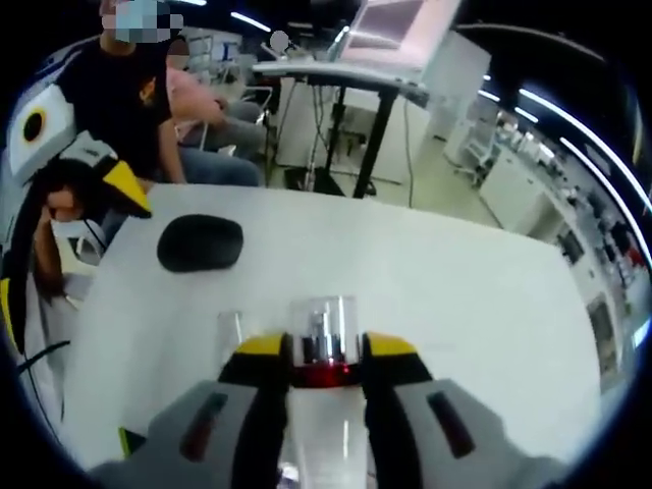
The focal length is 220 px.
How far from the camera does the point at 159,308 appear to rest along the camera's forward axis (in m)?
0.15

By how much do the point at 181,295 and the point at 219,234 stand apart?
73 mm

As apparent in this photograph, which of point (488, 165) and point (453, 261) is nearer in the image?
point (453, 261)

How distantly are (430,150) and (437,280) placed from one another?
3654 mm

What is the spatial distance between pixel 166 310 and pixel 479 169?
3509 mm

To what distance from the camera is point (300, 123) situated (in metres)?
1.42

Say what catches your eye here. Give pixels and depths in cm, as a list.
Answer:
- white table (459,296): 22.2 cm
- stand (382,114): 46.9 cm

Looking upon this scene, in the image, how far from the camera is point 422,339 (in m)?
0.18

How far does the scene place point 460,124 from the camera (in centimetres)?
247.2

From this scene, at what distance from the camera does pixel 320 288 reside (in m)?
0.20

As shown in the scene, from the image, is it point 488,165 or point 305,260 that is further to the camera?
point 488,165

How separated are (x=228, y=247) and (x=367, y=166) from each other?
50.5 cm

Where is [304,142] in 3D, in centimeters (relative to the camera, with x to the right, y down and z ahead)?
(-16.2, -76.3, 152.1)

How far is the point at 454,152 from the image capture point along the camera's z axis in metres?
2.72

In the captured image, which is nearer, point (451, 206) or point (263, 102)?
point (263, 102)

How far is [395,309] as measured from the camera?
0.657 feet

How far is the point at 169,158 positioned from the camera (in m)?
0.49

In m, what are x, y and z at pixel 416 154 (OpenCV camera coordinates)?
(0.787, -0.751, 1.625)
